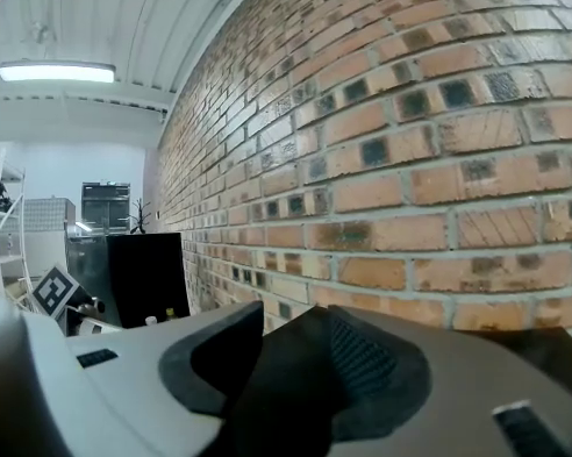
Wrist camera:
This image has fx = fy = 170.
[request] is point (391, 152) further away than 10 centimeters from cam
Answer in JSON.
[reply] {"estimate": true}
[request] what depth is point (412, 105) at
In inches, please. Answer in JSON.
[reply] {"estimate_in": 7.3}
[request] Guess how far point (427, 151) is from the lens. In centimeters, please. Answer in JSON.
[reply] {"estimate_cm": 18.5}
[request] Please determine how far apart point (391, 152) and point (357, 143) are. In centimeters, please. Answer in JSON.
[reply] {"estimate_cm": 5.9}
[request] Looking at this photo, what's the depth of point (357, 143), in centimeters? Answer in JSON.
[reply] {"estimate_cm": 25.5}
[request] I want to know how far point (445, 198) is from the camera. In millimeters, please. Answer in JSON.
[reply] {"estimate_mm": 176}
